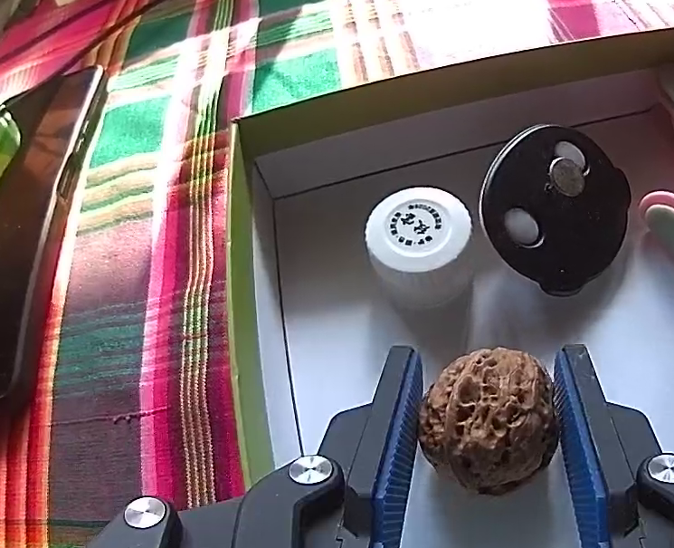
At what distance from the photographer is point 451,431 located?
4.02 inches

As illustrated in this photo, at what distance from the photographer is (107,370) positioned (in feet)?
0.533

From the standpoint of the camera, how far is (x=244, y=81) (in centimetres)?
22.1

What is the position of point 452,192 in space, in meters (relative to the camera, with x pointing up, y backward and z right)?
(0.024, -0.163, 0.034)

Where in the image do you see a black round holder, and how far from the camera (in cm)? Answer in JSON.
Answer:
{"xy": [553, 208], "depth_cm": 13.0}

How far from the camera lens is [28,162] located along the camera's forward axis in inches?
8.76

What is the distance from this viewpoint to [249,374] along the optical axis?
0.380ft

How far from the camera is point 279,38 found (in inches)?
9.27

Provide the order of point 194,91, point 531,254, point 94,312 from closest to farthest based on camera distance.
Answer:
point 531,254, point 94,312, point 194,91

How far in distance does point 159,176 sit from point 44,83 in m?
0.111

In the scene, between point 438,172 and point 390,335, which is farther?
point 438,172

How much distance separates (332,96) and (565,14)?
12.8cm

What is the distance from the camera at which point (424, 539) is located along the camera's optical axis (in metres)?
0.116

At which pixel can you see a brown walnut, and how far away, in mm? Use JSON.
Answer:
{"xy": [488, 421], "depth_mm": 99}

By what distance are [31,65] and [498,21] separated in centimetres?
28.0

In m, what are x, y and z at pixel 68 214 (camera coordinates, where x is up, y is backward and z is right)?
(0.021, -0.206, -0.110)

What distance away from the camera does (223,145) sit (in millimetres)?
202

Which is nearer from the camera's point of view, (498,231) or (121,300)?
(498,231)

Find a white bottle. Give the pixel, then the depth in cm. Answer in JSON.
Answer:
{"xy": [420, 240], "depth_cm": 13.5}

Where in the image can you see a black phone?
(4, 240)

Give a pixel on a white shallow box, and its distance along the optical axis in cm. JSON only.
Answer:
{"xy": [270, 186], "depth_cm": 17.1}

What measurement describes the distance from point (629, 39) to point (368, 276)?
4.12 inches
